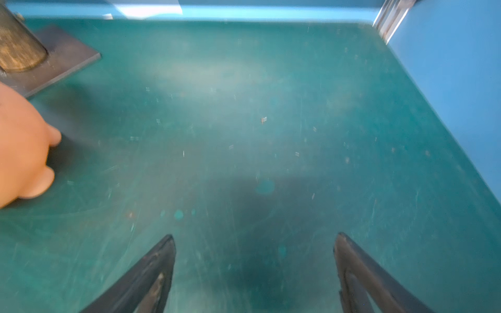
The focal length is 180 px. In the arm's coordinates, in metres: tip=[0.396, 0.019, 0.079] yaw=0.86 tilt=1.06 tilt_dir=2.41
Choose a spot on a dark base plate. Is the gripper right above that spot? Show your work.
Dark base plate: at (53, 61)
Where the gripper would land: (248, 258)
Gap right in the picture: about -0.299 m
Gap up in the picture: about 0.234 m
Picture right, in the arm's axes = (cos(yaw), sin(yaw)) = (cos(0.86), sin(0.86)) = (0.652, 0.758)
Picture up, in the arm's axes = (-sin(yaw), cos(yaw)) = (-0.758, 0.652)
Move = gap right * picture right + gap up * picture up = -0.299 * (0.652, 0.758) + 0.234 * (-0.758, 0.652) = (-0.372, -0.074) m
New position = tip + move = (0.396, 0.019) + (-0.372, -0.074) = (0.024, -0.055) m
Length of the move = sqrt((-0.372)^2 + (-0.074)^2) = 0.379 m
Lined up (within 0.02 m)? 0.379 >= 0.02, so no
